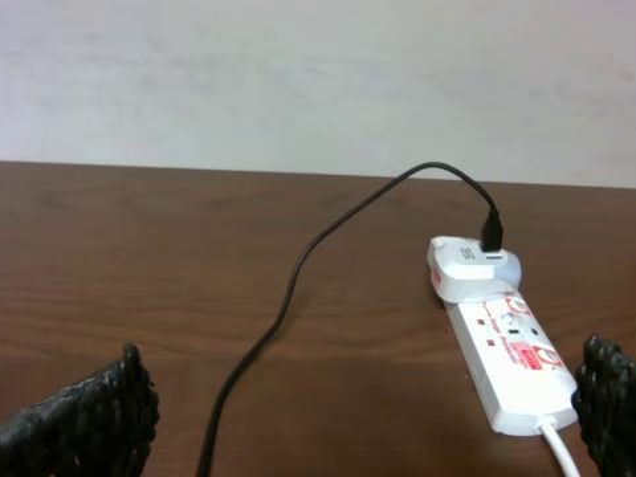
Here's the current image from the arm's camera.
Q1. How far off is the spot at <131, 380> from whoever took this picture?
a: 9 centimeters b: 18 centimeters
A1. a

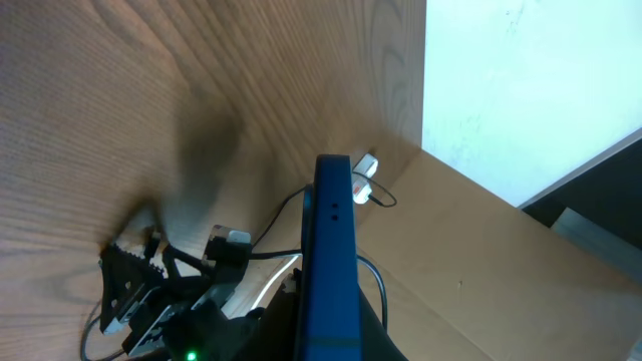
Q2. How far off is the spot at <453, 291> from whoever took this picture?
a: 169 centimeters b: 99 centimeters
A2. b

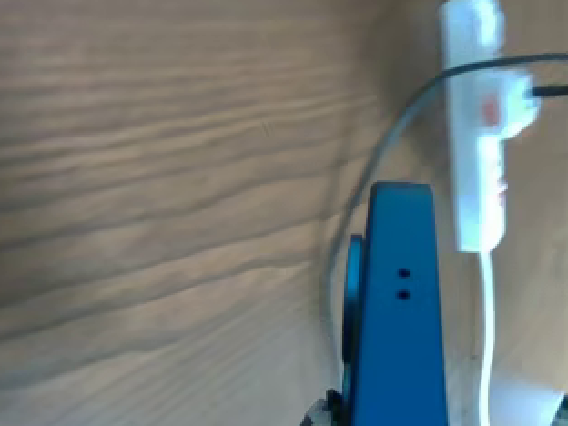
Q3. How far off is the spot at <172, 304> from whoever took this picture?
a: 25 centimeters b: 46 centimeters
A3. a

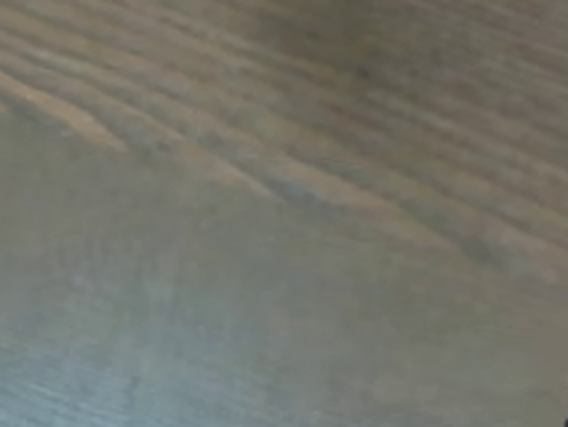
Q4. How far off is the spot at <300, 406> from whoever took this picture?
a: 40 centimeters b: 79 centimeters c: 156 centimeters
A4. a

